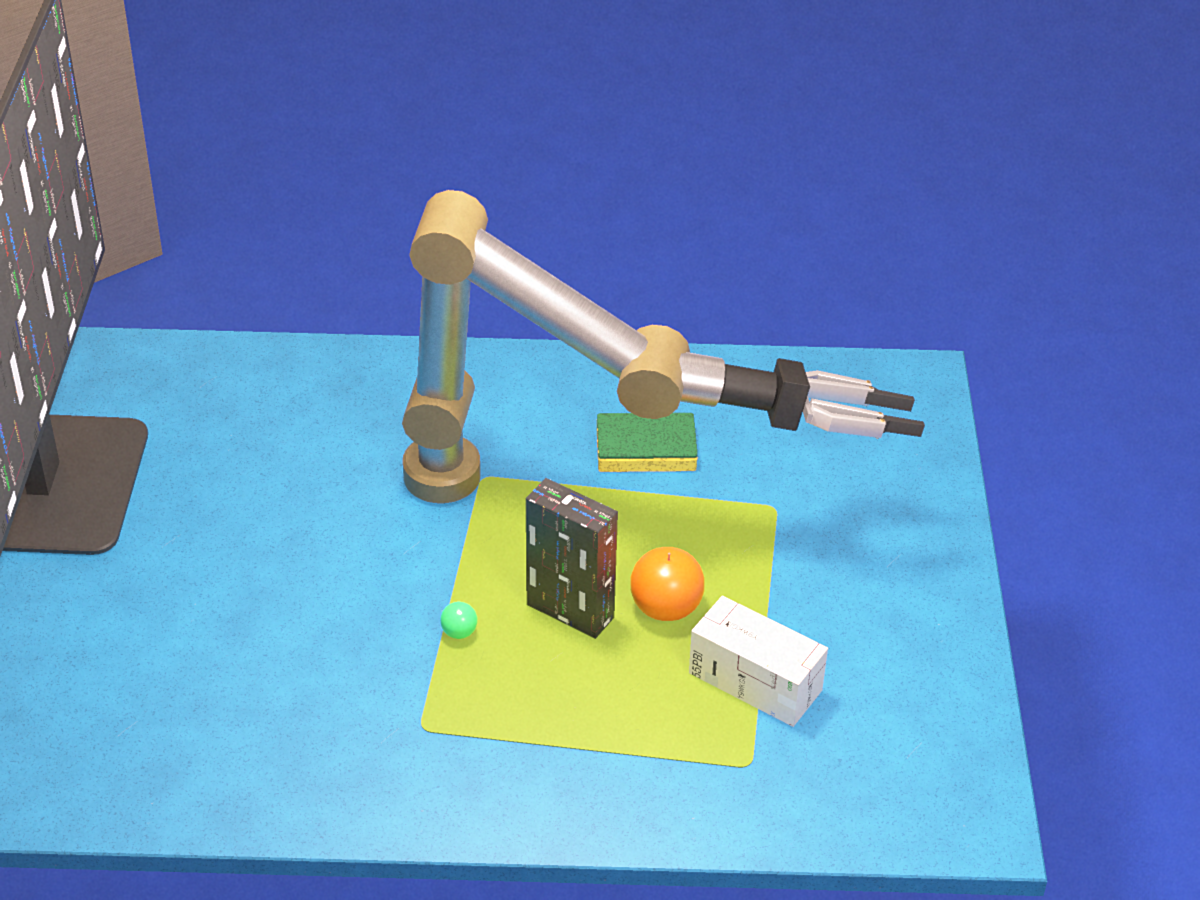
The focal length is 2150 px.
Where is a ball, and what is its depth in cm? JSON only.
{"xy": [458, 620], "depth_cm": 228.2}
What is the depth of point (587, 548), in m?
2.225
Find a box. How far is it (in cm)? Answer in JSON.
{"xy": [571, 557], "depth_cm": 225.0}
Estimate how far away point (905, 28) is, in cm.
440.8
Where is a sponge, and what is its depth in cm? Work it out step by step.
Position in the image: (646, 443)
Opposite edges: (597, 442), (696, 441)
Size in the image = √((696 - 597)² + (442 - 441)²) = 99 px
Real size ≈ 11.5 cm
Depth = focal length × real size / size in the image = 2150 × 11.5 / 99 = 249.7 cm
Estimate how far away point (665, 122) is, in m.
4.148
